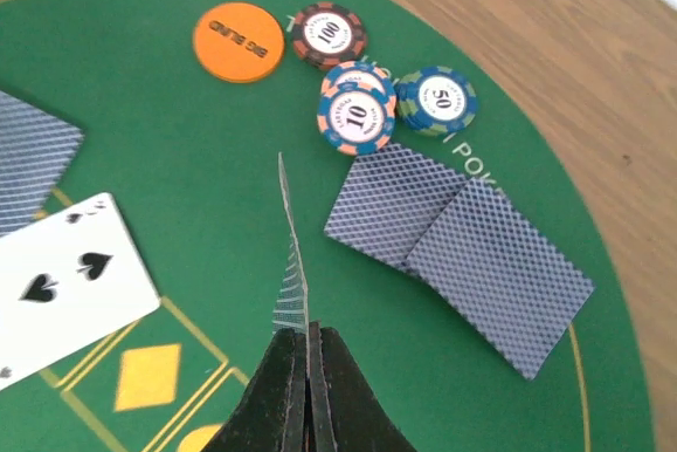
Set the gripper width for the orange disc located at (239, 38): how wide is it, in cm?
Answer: around 4.8 cm
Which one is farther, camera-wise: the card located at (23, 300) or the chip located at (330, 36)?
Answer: the chip
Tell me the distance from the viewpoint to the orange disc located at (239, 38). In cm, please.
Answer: around 24.8 cm
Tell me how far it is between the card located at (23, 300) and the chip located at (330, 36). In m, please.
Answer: around 0.196 m
